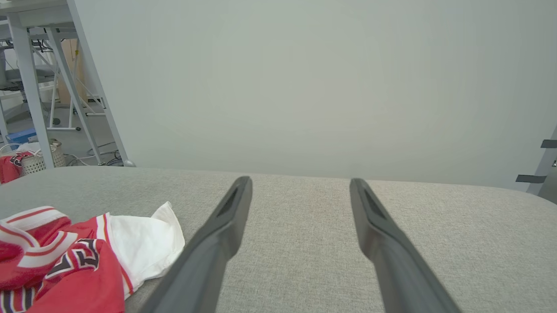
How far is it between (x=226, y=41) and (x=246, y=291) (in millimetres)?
545

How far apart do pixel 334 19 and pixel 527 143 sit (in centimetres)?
51.8

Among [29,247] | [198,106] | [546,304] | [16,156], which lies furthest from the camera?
[16,156]

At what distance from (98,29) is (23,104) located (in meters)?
2.523

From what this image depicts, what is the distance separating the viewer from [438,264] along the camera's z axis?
0.250 metres

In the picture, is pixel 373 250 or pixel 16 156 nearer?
pixel 373 250

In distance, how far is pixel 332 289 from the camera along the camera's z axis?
0.231 meters

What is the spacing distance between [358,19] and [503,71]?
1.044 feet

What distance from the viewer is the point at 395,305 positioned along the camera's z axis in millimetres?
60

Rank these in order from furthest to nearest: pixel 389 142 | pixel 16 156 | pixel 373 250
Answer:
pixel 16 156 → pixel 389 142 → pixel 373 250

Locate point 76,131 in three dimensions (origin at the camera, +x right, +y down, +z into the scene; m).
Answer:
(-1.691, -0.212, 2.103)

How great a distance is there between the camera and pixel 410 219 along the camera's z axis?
0.318 metres

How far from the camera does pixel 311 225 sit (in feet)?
1.033

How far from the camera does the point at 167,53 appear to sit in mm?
643

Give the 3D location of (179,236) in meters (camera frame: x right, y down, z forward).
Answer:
(-0.120, 0.098, 0.302)

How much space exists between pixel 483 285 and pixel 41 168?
1742 mm

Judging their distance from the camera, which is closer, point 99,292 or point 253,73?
point 99,292

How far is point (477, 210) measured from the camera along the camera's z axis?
33.6 centimetres

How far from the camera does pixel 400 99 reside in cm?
54.6

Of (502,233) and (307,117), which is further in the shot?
(307,117)

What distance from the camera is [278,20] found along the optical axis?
0.542m

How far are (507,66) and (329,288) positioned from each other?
1.876 ft

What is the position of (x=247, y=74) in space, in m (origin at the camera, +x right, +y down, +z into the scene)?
(-0.075, -0.200, 0.614)
